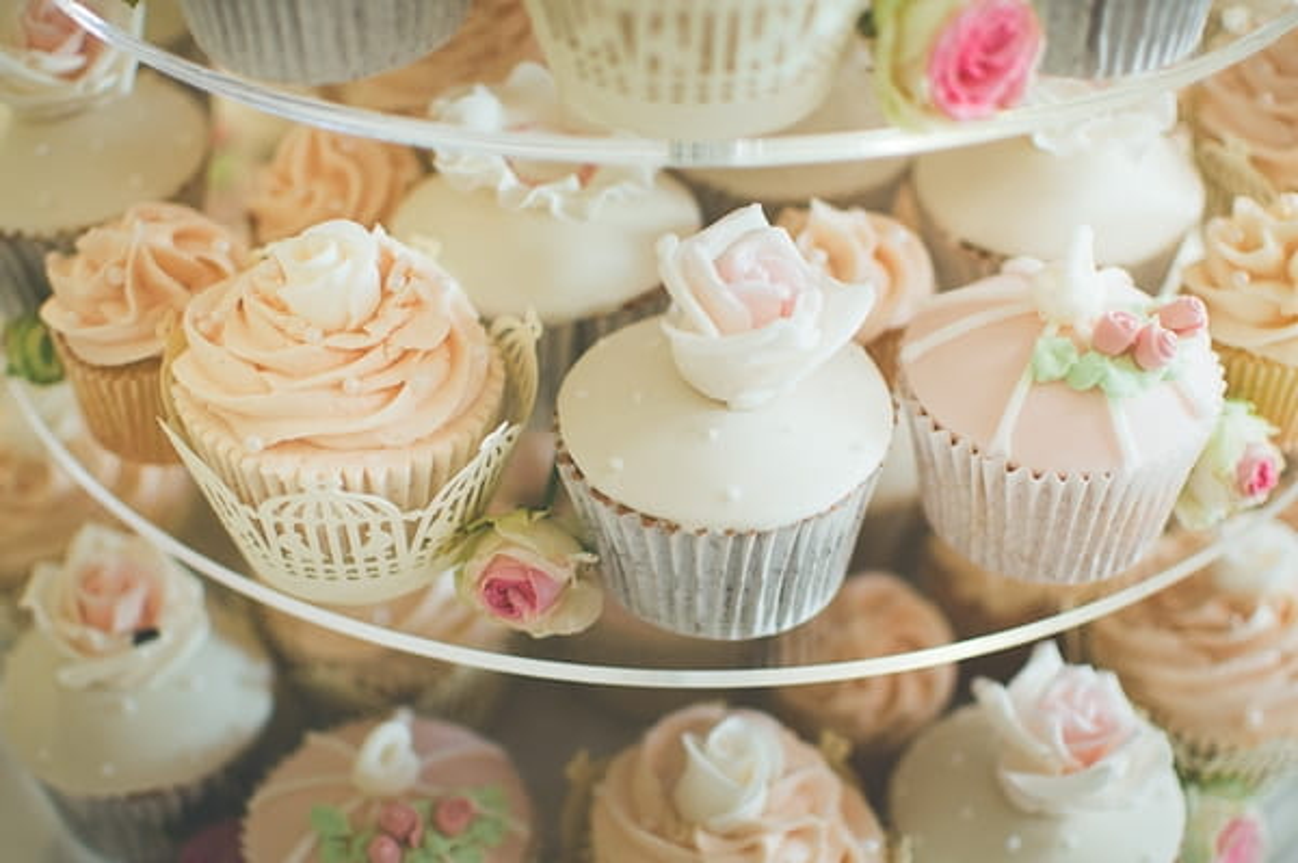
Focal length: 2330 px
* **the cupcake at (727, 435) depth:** 47.4 cm
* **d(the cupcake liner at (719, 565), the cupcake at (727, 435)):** 2.9 cm
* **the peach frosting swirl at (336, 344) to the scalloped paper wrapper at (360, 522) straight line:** 3.7 cm
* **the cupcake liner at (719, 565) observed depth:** 48.5 cm
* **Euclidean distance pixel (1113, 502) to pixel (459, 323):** 14.3 cm
